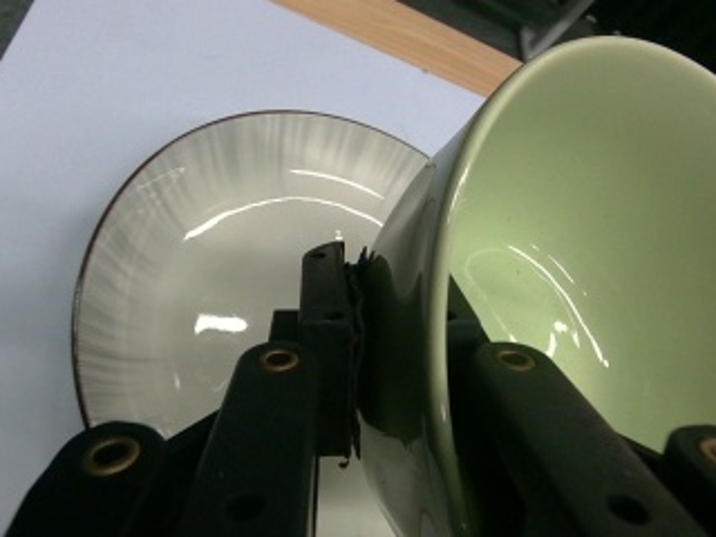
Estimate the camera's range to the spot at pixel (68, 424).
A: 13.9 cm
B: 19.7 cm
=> A
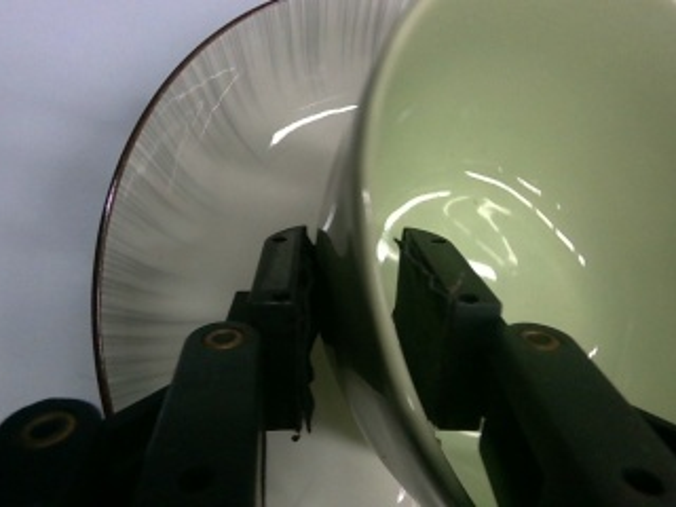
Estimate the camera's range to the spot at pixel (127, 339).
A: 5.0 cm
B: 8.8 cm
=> B
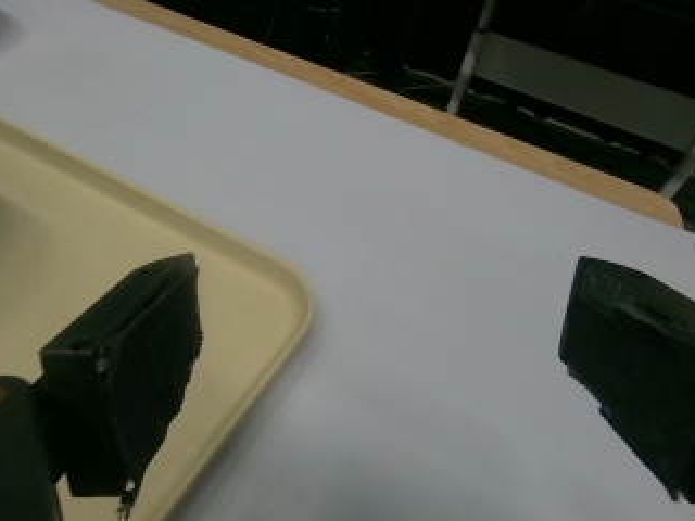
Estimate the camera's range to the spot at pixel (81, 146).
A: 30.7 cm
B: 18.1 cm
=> A
